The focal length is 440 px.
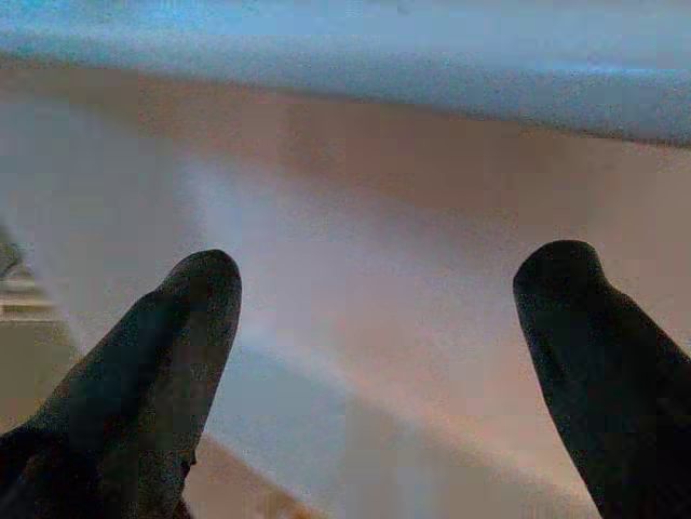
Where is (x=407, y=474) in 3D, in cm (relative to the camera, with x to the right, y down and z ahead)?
(2.6, 9.6, 19.1)

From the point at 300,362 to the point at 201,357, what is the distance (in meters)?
0.16

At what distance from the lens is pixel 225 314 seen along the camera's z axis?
9.0 centimetres

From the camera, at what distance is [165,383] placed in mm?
64

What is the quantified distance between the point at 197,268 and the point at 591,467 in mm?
79

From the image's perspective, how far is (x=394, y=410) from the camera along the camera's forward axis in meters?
0.21

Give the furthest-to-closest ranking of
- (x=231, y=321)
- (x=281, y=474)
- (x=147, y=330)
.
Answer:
1. (x=281, y=474)
2. (x=231, y=321)
3. (x=147, y=330)

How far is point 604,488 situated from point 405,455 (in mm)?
140

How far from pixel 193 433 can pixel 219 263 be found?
0.117 feet

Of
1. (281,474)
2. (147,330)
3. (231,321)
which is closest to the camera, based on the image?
(147,330)

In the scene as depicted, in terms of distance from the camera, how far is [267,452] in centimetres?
20.6

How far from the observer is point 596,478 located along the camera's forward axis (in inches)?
2.78

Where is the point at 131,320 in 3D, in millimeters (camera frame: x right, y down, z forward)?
(-35, 10, 69)

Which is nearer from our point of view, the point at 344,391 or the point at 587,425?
the point at 587,425

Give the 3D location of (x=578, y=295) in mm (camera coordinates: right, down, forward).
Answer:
(42, 7, 80)

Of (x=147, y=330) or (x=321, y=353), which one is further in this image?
(x=321, y=353)

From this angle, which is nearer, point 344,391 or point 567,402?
point 567,402

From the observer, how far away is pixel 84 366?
6.3cm

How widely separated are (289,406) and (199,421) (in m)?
0.15

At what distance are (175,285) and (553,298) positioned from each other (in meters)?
0.07

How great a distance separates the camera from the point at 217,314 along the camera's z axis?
0.279 feet

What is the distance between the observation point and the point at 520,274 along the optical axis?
9.7 centimetres

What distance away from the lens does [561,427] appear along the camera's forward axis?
0.08m
